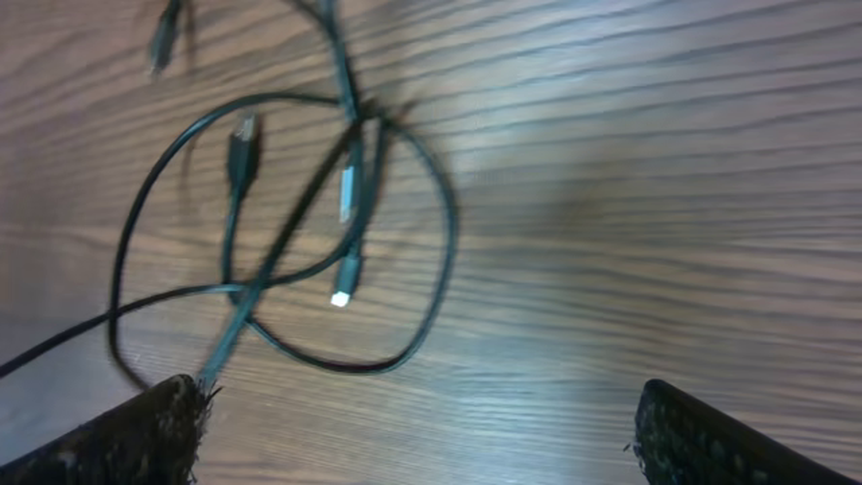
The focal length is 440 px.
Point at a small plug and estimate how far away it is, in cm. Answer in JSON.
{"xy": [244, 143], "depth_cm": 24.0}
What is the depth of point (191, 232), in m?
0.268
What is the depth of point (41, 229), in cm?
30.9
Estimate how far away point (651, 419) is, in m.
0.091
